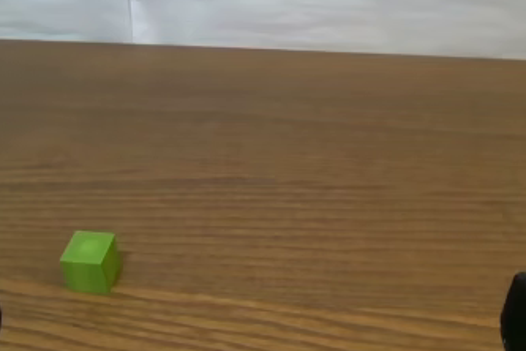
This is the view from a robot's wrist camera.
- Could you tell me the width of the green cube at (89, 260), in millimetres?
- 35 mm wide.
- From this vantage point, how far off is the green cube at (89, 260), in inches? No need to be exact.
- Looks like 12 in.
